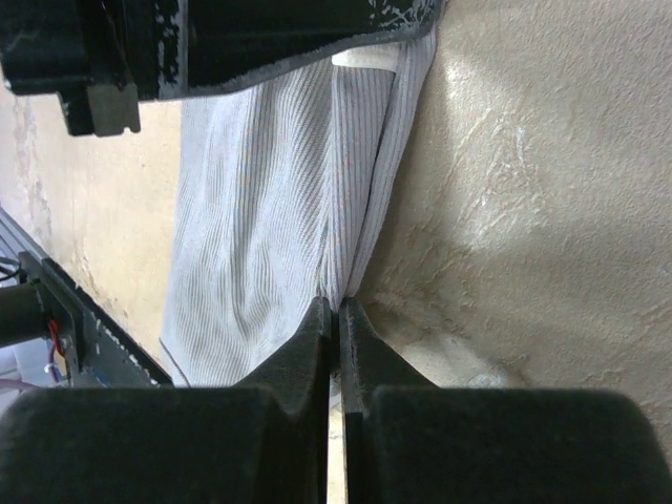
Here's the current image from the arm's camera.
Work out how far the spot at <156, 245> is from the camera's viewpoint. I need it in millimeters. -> About 297 millimeters
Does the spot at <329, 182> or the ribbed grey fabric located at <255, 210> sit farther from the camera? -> The ribbed grey fabric located at <255, 210>
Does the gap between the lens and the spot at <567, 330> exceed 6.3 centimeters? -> Yes
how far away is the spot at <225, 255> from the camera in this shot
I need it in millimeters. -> About 208 millimeters
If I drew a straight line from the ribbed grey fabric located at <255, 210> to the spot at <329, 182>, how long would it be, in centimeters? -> About 4.4 centimeters
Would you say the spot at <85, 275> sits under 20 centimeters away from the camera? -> No
